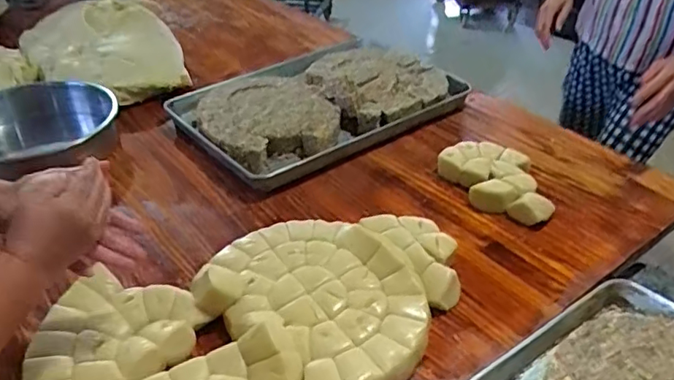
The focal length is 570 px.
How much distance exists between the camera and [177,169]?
3.751ft

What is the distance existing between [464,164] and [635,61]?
0.661 metres

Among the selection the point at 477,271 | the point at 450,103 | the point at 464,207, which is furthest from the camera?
the point at 450,103

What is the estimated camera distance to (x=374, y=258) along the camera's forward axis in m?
0.856

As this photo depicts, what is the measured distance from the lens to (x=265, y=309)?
789mm

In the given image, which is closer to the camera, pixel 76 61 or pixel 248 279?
pixel 248 279

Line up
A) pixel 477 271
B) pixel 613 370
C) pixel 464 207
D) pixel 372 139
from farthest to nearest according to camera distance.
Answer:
pixel 372 139 > pixel 464 207 > pixel 477 271 > pixel 613 370

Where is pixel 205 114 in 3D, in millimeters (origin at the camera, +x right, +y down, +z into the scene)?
(-288, -166, 1251)

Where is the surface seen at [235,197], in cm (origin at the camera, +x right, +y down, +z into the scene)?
(-18.7, 1.4, 105.4)

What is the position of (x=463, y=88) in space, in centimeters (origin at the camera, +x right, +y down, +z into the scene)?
(29.5, -23.6, 134.1)

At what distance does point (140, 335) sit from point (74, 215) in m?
0.214

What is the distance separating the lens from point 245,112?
1210 millimetres

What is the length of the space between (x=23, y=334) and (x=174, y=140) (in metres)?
0.548

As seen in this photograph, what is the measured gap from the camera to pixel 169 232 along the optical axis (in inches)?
40.02

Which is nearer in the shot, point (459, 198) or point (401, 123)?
point (459, 198)

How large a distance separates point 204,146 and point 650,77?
0.865 meters

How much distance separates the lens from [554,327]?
80.2cm

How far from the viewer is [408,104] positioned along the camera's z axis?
126.2 centimetres

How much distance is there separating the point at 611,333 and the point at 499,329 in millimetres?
146

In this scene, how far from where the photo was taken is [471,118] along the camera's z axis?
1342mm

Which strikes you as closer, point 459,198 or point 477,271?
point 477,271

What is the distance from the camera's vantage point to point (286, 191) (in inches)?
41.42

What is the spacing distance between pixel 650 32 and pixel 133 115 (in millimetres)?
1220
